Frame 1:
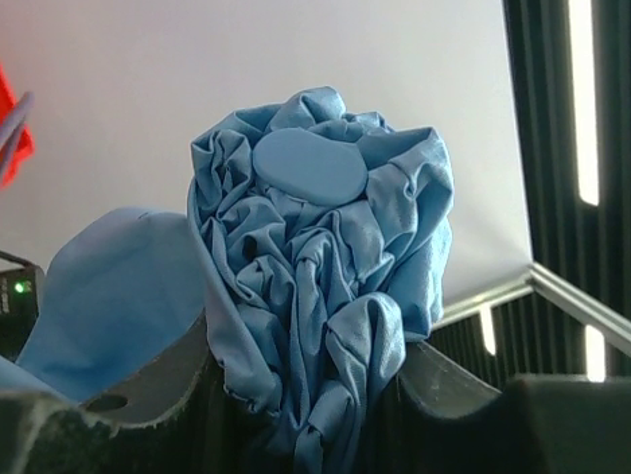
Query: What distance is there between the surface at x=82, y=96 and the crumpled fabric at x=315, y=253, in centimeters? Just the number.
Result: 67.7
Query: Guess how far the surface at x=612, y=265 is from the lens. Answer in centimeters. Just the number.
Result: 261.0
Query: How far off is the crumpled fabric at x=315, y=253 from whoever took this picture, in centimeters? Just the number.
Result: 9.6
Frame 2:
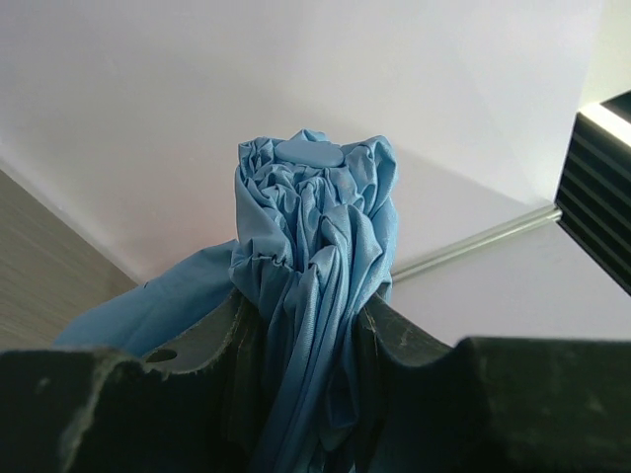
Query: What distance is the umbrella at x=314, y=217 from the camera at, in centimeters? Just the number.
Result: 10.2
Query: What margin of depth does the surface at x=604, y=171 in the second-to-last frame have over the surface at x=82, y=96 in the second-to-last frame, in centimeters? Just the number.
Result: 174.8
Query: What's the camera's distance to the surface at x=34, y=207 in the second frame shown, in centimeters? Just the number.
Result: 53.9
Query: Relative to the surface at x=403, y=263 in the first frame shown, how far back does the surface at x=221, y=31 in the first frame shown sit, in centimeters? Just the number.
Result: 58.9
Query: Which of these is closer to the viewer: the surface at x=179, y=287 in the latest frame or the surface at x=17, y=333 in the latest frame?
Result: surface at x=179, y=287 in the latest frame
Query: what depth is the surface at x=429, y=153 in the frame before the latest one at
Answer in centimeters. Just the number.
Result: 10.7
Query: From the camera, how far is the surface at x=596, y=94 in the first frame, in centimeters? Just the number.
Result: 227.0
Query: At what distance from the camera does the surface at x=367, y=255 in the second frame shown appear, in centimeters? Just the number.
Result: 10.0
